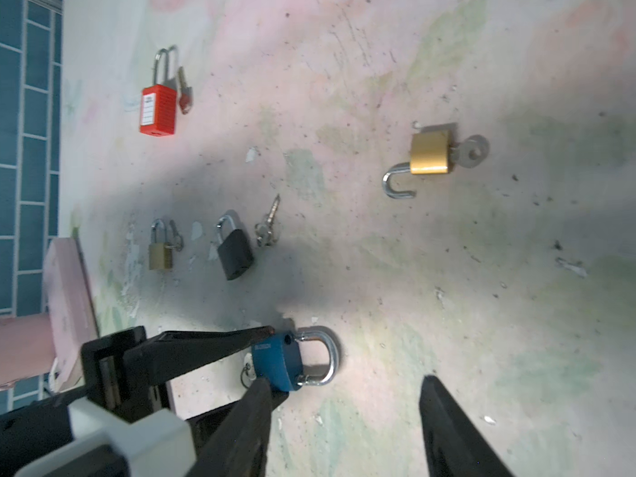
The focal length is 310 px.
Taken left-right from the claw, the brass padlock at <429, 154> is located 48 mm to the right.
Depth aside, aligning with the red padlock at <157, 108> needs a move of 188 mm to the left and 40 mm up.
Straight-line range from the fingertips to the black padlock at <232, 249>: 182 mm.
In the end effector frame, the vertical misalignment between the approach axis and the brass padlock at <429, 154> is 44 mm up.
